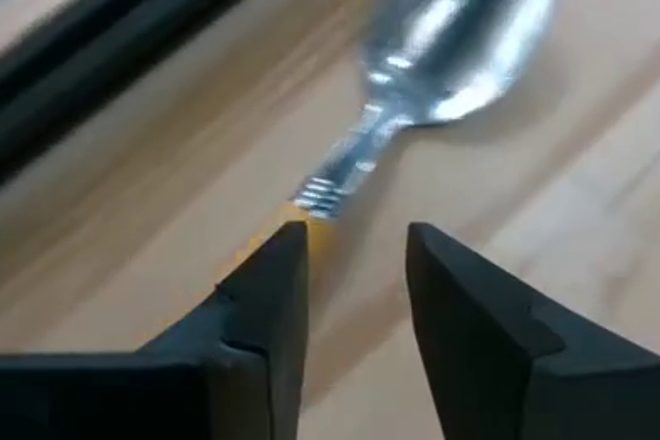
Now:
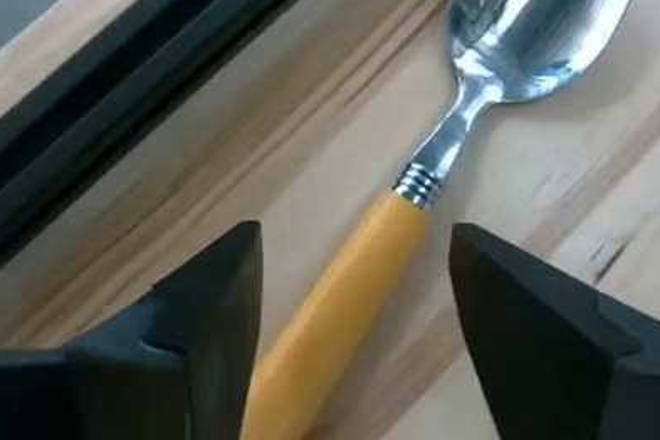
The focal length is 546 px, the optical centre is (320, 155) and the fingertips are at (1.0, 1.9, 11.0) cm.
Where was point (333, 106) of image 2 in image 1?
[255, 115]
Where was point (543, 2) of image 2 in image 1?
[458, 30]
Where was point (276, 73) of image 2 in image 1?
[202, 80]
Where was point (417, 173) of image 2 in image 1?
[321, 188]
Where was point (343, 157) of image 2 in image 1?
[260, 164]
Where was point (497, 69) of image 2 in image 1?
[412, 91]
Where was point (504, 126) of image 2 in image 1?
[416, 147]
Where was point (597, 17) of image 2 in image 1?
[508, 48]
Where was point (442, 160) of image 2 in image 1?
[349, 176]
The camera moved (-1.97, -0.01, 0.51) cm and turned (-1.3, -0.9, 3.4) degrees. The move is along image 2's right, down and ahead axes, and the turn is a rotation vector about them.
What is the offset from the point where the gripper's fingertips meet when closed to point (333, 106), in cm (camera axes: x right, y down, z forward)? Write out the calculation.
Match in image 1: (255, 115)
Lens distortion: small
Without the rotation = (255, 115) rotated by (1.3, 0.9, -3.4) degrees = (261, 106)
Shift in x = 261 - 333 = -72 px
Pixels from centre = 261 - 320 = -59 px
Depth = (focal length · move right - pixels from centre · move ahead) / shift = (546 · (-1.97) - (-59) · 0.51) / (-72) = (-1075.62 - (-30.09)) / (-72) = -1045.53 / (-72) = 14.5 cm
Right of the camera = (x - centre x) · depth / focal length = (333 - 320) · 14.5 / 546 = 0.3 cm
Down from the camera = (y - centre y) · depth / focal length = (106 - 155) · 14.5 / 546 = -1.3 cm
From the fingertips = (right, down, depth) - fingertips = (0.3, -1.3, 14.5) - (1.0, 1.9, 11.0) = (-0.7, -3.2, 3.5) cm
Between the fingers? no
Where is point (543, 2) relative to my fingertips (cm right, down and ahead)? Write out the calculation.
Match in image 1: (458, 30)
Lens distortion: small
Without the rotation = (458, 30) rotated by (1.3, 0.9, -3.4) degrees = (460, 8)
Shift in x = 460 - 543 = -83 px
Pixels from centre = 460 - 320 = 140 px
Depth = (focal length · move right - pixels from centre · move ahead) / shift = (546 · (-1.97) - 140 · 0.51) / (-83) = (-1075.62 - 71.4) / (-83) = -1147.02 / (-83) = 13.8 cm
Right of the camera = (x - centre x) · depth / focal length = (543 - 320) · 13.8 / 546 = 5.6 cm
Down from the camera = (y - centre y) · depth / focal length = (2 - 155) · 13.8 / 546 = -3.9 cm
From the fingertips = (right, down, depth) - fingertips = (5.6, -3.9, 13.8) - (1.0, 1.9, 11.0) = (4.6, -5.8, 2.8) cm
Between the fingers? no
